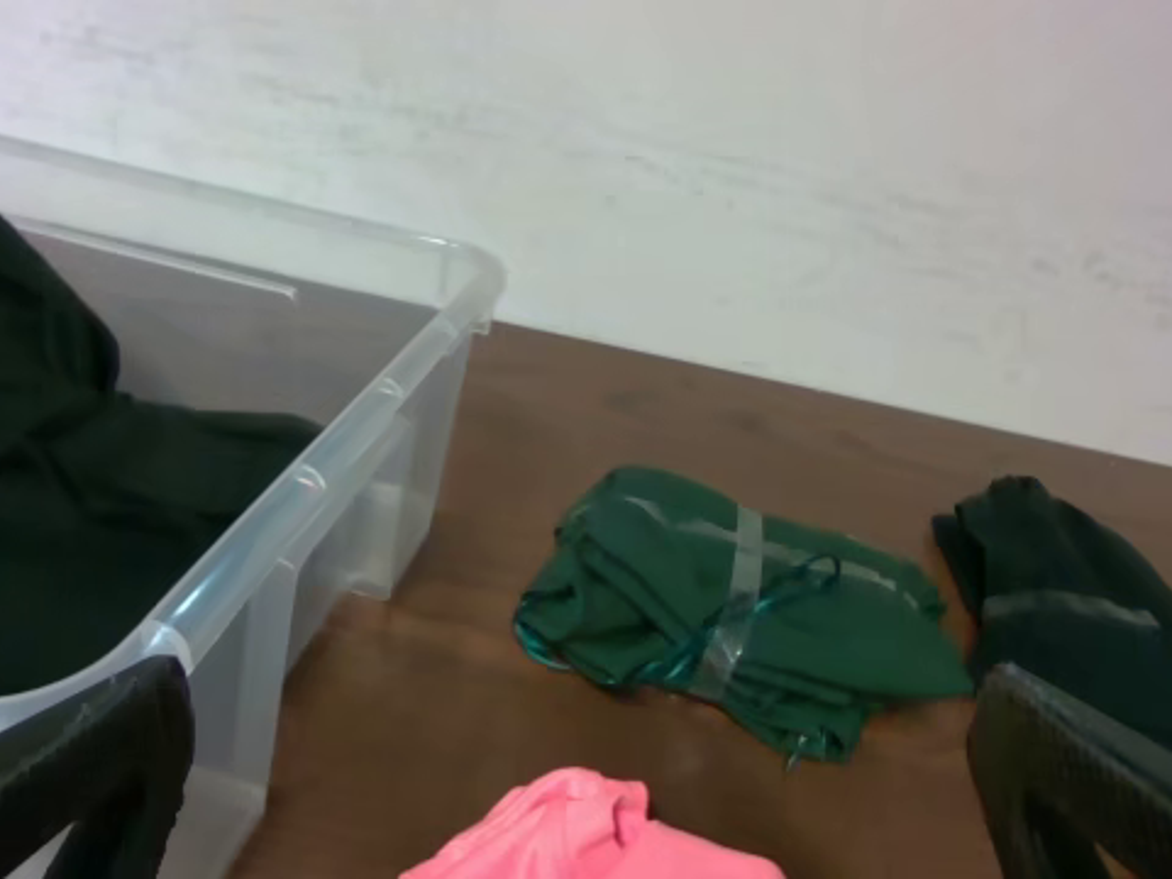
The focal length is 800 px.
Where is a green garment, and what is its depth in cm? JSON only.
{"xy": [621, 614], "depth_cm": 31.4}
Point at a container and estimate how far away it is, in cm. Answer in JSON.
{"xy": [279, 306], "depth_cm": 36.4}
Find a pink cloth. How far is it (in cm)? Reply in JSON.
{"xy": [567, 828], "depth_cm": 23.2}
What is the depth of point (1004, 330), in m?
0.58
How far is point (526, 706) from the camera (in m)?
0.31
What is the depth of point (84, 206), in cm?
36.0
